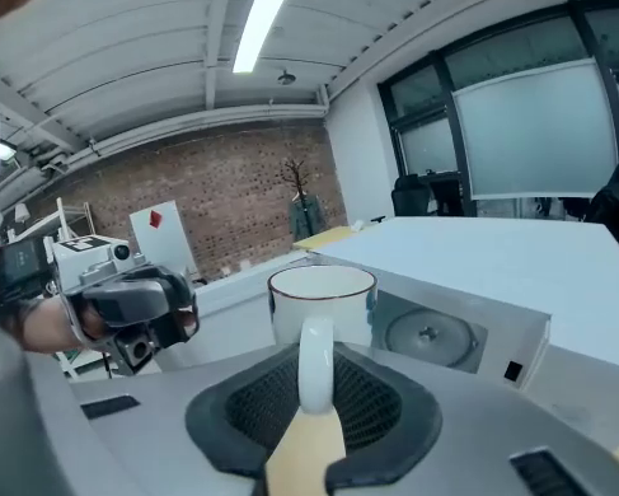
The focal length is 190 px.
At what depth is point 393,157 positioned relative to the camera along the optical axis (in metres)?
2.442

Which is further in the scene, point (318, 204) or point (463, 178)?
point (318, 204)

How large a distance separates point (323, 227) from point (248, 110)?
199.1 cm

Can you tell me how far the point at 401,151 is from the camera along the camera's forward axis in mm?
2401

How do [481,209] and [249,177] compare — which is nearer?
[481,209]

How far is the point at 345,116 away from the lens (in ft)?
8.727

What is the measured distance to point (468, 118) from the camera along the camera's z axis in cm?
152.7

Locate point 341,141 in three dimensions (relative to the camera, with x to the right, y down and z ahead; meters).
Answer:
(0.517, -1.752, 2.930)

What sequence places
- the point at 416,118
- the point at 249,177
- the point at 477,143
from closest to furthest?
the point at 477,143 < the point at 416,118 < the point at 249,177

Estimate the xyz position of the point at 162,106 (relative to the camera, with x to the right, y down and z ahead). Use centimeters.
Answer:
(-192.0, -186.1, 182.8)

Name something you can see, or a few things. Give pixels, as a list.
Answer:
- handle (315, 364)
- cup (323, 298)

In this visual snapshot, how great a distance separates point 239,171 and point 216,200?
535 millimetres

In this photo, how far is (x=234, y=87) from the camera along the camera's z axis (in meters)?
2.033

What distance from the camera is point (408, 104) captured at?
2.107m

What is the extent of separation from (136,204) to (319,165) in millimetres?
2819

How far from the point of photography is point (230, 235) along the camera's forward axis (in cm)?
268.2

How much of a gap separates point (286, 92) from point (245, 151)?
1148 mm

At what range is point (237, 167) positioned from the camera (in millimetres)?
2587
